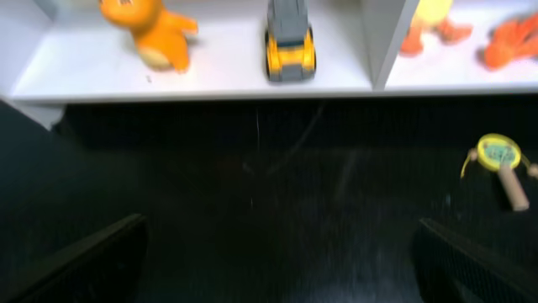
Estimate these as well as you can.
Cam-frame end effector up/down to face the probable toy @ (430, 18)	Up.
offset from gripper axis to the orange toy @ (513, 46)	0.28 meters to the right and 0.04 meters up.
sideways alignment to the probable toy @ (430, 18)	0.19 meters to the right.
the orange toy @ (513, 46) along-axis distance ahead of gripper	0.29 meters.
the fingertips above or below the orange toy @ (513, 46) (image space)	Below.
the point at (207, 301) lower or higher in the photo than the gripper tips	Lower.
